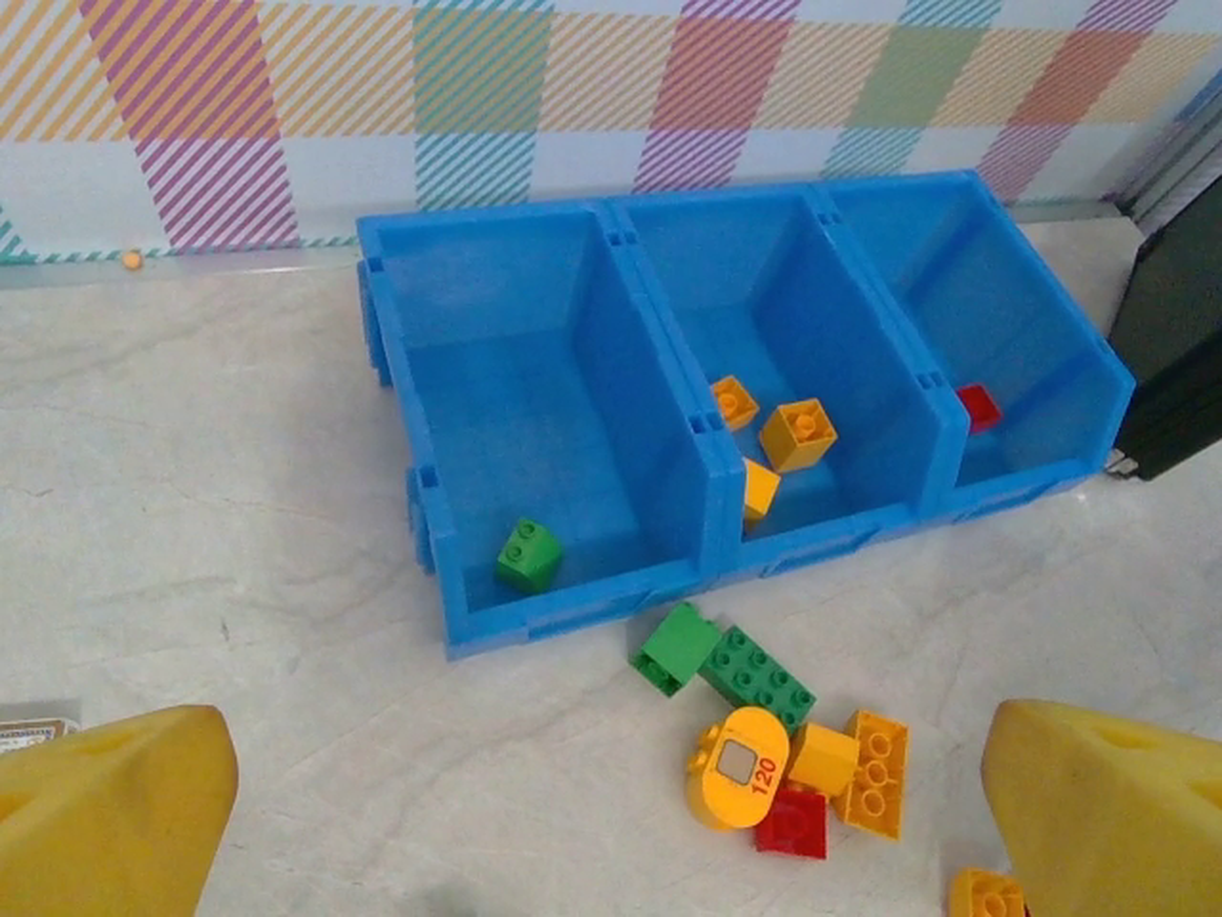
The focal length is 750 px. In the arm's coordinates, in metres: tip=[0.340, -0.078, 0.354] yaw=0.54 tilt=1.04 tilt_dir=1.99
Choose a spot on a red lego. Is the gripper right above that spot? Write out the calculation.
Red lego: at (791, 830)
Where the gripper would land: (466, 892)
Offset right in the image ≈ 0.168 m
Offset up in the image ≈ 0.029 m
Image right, in the arm's axes = (cos(yaw), sin(yaw)) = (cos(0.54), sin(0.54)) = (0.858, 0.514)
Image up, in the arm's axes = (-sin(yaw), cos(yaw)) = (-0.514, 0.858)
Move = offset right · image right + offset up · image up = 0.168 · (0.858, 0.514) + 0.029 · (-0.514, 0.858) = (0.129, 0.111) m
New position = tip + move = (0.340, -0.078) + (0.129, 0.111) = (0.469, 0.033) m
Distance to move = √(0.129² + 0.111²) = 0.170 m
Lined up (within 0.02 m)? 0.170 ≥ 0.02, so no
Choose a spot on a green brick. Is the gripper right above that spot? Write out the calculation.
Green brick: at (684, 639)
Where the gripper would land: (466, 892)
Offset right in the image ≈ 0.109 m
Offset up in the image ≈ 0.124 m
Image right, in the arm's axes = (cos(yaw), sin(yaw)) = (cos(0.54), sin(0.54)) = (0.858, 0.514)
Image up, in the arm's axes = (-sin(yaw), cos(yaw)) = (-0.514, 0.858)
Move = offset right · image right + offset up · image up = 0.109 · (0.858, 0.514) + 0.124 · (-0.514, 0.858) = (0.030, 0.162) m
New position = tip + move = (0.340, -0.078) + (0.030, 0.162) = (0.370, 0.084) m
Distance to move = √(0.030² + 0.162²) = 0.165 m
Lined up (within 0.02 m)? 0.165 ≥ 0.02, so no
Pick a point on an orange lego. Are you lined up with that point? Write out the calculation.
Orange lego: at (795, 438)
Where the gripper would land: (466, 892)
Offset right in the image ≈ 0.189 m
Offset up in the image ≈ 0.259 m
Image right, in the arm's axes = (cos(yaw), sin(yaw)) = (cos(0.54), sin(0.54)) = (0.858, 0.514)
Image up, in the arm's axes = (-sin(yaw), cos(yaw)) = (-0.514, 0.858)
Move = offset right · image right + offset up · image up = 0.189 · (0.858, 0.514) + 0.259 · (-0.514, 0.858) = (0.029, 0.319) m
New position = tip + move = (0.340, -0.078) + (0.029, 0.319) = (0.369, 0.241) m
Distance to move = √(0.029² + 0.319²) = 0.320 m
Lined up (within 0.02 m)? 0.320 ≥ 0.02, so no
